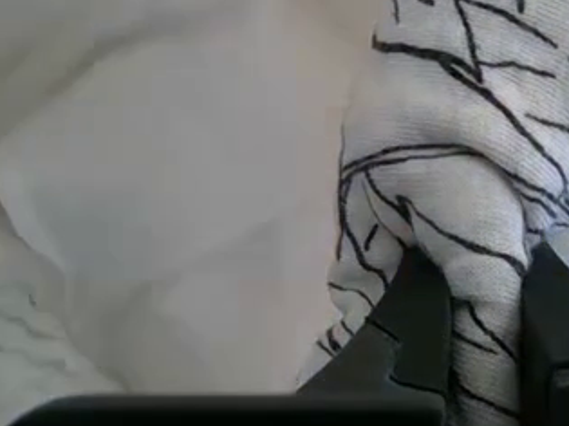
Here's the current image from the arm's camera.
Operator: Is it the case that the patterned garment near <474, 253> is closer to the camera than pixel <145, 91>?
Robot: yes
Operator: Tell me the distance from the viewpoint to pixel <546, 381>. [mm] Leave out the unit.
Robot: 60
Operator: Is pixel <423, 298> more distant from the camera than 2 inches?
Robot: yes
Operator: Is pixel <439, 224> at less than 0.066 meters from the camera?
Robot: no
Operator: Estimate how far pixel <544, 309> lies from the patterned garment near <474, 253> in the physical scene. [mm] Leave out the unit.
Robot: 13
